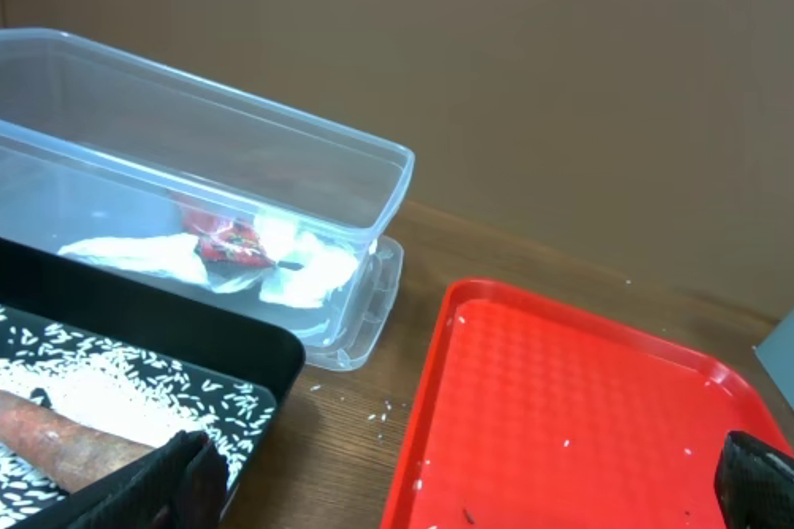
The distance from the fingertips to the black tray @ (265, 347) is 23.7 centimetres.
The gap between the jaw tips and the flat red tray @ (580, 404) is about 31.6 centimetres.
In this image, the red-and-white wrapper @ (235, 243) sits on the gripper's left.
Measured along the approach axis, the fingertips are short of the red-and-white wrapper @ (235, 243) by 21.3 centimetres.
